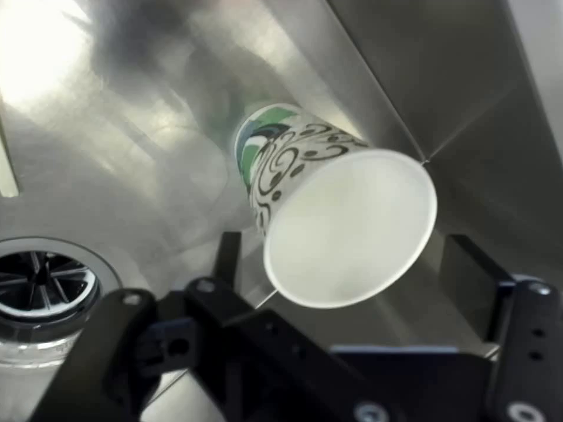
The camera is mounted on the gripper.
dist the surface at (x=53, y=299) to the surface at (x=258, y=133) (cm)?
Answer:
21.2 cm
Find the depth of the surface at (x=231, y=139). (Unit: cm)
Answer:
28.1 cm
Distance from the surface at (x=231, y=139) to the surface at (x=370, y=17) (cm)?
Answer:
10.9 cm
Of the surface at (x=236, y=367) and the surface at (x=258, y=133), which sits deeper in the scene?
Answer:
The surface at (x=258, y=133)
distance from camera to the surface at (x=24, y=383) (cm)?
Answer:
32.4 cm
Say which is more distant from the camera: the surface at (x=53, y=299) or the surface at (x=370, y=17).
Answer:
The surface at (x=53, y=299)
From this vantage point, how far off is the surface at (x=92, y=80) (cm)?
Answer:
23.4 cm
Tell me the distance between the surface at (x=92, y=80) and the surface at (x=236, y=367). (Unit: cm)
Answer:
19.9 cm
